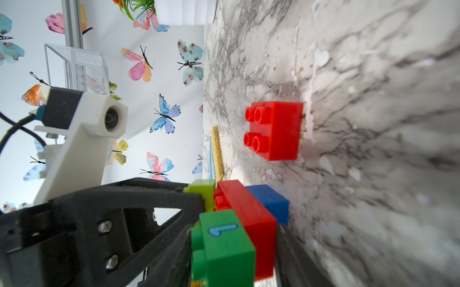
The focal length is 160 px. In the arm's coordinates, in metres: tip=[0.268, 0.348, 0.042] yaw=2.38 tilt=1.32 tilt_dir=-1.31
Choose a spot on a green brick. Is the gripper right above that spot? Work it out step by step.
Green brick: at (222, 247)
Where the gripper would land: (232, 234)
Gap right in the picture: about 0.031 m (measured parallel to the ground, though from here the point appears left of the landing spot)
Gap up in the picture: about 0.010 m (measured parallel to the ground, though from here the point appears below the landing spot)
Picture right, in the arm's axes = (cos(yaw), sin(yaw)) = (cos(2.38), sin(2.38)) = (-0.724, 0.690)
Picture up, in the arm's axes = (-sin(yaw), cos(yaw)) = (-0.690, -0.724)
Move = gap right * picture right + gap up * picture up = 0.031 * (-0.724, 0.690) + 0.010 * (-0.690, -0.724) = (-0.029, 0.014) m
New position = tip + move = (0.268, 0.348) + (-0.029, 0.014) = (0.239, 0.362) m
Length of the move = sqrt((-0.029)^2 + 0.014^2) = 0.032 m
Lined up (within 0.02 m)? 0.032 >= 0.02, so no
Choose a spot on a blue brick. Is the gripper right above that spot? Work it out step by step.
Blue brick: at (269, 197)
Where the gripper would land: (232, 234)
Gap right in the picture: about -0.004 m
Gap up in the picture: about 0.017 m
Picture right, in the arm's axes = (cos(yaw), sin(yaw)) = (cos(2.38), sin(2.38)) = (-0.724, 0.690)
Picture up, in the arm's axes = (-sin(yaw), cos(yaw)) = (-0.690, -0.724)
Move = gap right * picture right + gap up * picture up = -0.004 * (-0.724, 0.690) + 0.017 * (-0.690, -0.724) = (-0.009, -0.015) m
New position = tip + move = (0.268, 0.348) + (-0.009, -0.015) = (0.259, 0.333) m
Length of the move = sqrt((-0.009)^2 + (-0.015)^2) = 0.017 m
Lined up (within 0.02 m)? 0.017 < 0.02, so yes
